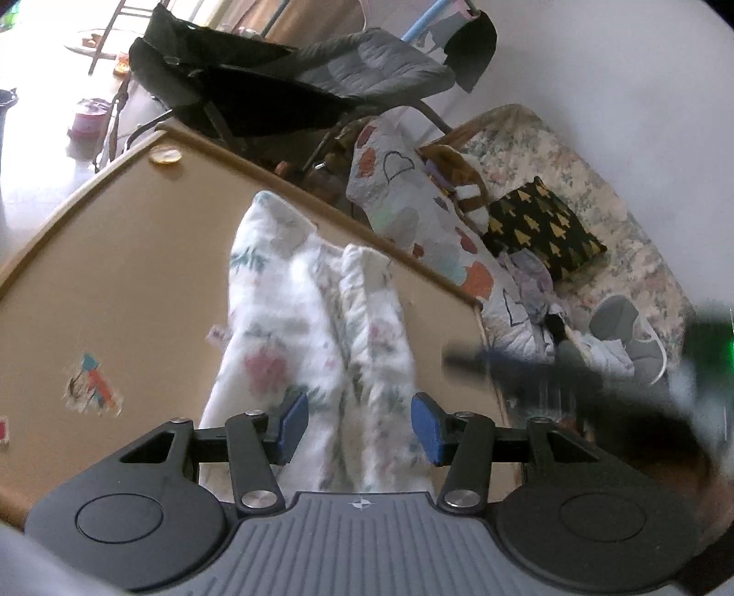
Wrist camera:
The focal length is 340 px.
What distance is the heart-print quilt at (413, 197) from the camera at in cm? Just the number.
93.2

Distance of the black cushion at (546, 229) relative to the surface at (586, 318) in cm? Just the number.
33.1

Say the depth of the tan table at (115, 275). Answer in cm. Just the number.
18.2

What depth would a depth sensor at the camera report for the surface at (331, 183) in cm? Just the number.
117.5

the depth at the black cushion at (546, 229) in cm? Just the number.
103.9

